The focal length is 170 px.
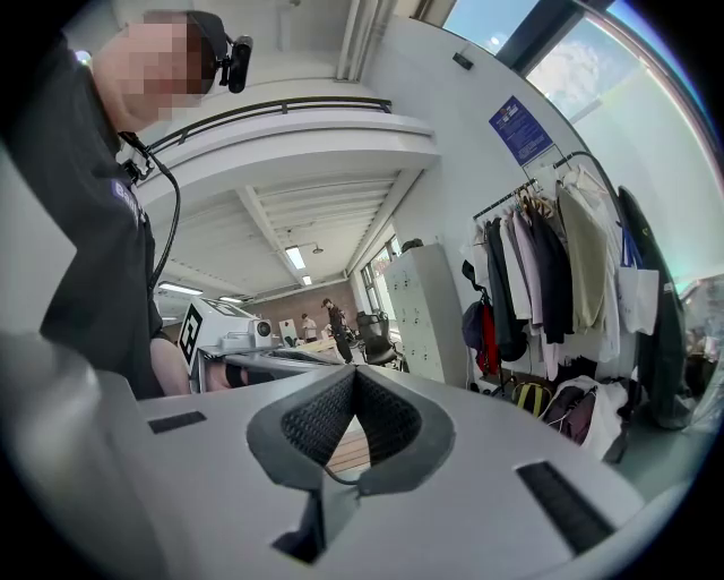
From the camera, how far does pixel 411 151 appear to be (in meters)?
1.38

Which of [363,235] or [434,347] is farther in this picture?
[363,235]

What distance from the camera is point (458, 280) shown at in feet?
5.57

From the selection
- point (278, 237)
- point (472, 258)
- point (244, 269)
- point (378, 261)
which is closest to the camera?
point (472, 258)

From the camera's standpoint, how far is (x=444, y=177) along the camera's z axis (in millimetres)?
1499

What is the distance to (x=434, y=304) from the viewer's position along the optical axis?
1665mm

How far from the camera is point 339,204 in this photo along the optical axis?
94.08 inches

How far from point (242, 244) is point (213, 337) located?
3.01 meters

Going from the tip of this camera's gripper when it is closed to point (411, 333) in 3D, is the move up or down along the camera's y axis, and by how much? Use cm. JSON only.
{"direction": "down", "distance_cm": 59.3}

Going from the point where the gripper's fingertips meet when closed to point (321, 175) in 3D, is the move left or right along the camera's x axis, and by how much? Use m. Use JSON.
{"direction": "left", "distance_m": 0.427}

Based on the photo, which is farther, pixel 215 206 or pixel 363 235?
pixel 363 235

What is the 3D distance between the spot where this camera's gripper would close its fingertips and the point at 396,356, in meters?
2.87

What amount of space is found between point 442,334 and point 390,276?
988mm

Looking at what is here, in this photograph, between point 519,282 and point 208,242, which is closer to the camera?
point 519,282

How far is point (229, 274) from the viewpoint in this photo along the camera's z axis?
10.963 feet

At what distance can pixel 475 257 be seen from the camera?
1102 mm

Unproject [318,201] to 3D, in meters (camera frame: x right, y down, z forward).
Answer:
(-0.571, -1.107, 2.170)

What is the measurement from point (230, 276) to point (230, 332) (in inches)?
175.79

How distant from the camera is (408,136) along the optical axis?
1.41 m

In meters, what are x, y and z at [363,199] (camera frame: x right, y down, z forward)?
(0.051, -1.256, 2.460)

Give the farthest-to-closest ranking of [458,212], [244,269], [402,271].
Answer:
[244,269]
[402,271]
[458,212]

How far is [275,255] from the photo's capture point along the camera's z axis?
3.28m

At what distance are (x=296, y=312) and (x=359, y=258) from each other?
2.55 m

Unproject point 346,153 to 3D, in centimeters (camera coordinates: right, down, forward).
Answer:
(-11.7, -110.5, 126.4)

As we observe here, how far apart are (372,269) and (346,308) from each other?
5.570 feet

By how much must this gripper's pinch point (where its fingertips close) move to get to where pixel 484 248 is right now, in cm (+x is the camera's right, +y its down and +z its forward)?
(86.1, -28.4, 90.7)

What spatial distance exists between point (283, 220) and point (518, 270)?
2.67 m
